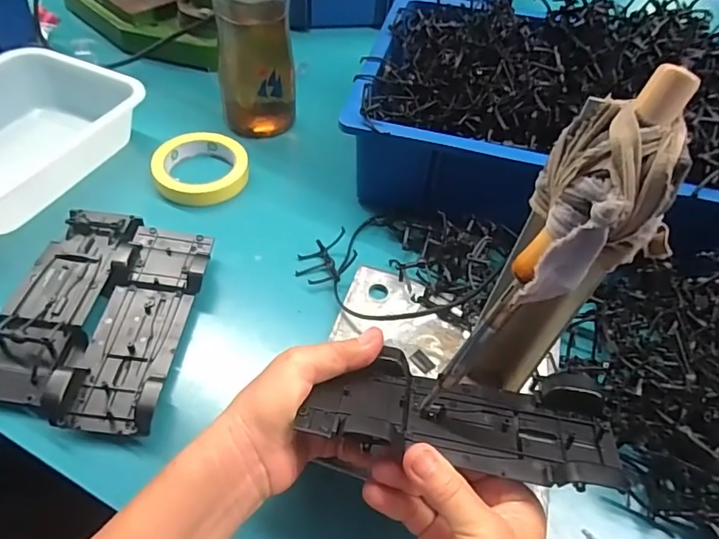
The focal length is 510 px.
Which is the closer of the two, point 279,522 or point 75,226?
point 279,522

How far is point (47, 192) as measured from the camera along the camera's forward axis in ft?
1.69

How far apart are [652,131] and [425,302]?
27.0cm

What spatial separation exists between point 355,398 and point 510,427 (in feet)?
0.32

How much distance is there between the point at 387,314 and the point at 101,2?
0.65 metres

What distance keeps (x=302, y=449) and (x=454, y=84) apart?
16.45 inches

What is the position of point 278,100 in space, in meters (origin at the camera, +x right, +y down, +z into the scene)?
(-0.096, -0.199, 0.598)

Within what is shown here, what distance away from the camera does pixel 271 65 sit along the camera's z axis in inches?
22.81

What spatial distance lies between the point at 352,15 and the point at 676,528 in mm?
759

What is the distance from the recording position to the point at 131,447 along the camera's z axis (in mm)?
369

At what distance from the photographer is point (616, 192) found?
224 millimetres

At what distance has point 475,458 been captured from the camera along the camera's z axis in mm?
296

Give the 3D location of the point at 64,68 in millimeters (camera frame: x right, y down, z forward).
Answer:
(-358, -244, 615)

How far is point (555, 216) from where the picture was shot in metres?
0.25

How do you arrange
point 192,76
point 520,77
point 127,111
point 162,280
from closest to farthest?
point 162,280
point 520,77
point 127,111
point 192,76

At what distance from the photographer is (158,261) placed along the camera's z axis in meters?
0.46

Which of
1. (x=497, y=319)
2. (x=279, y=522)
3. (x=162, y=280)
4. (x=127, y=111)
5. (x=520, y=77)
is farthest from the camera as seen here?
(x=127, y=111)

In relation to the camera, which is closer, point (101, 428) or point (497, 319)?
point (497, 319)

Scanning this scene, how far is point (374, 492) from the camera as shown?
0.30 meters

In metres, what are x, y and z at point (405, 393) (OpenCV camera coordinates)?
(0.030, 0.081, 0.328)

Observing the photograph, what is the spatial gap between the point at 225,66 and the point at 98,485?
0.44 m

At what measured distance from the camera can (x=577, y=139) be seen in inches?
9.95

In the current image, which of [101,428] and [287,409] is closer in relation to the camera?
[287,409]
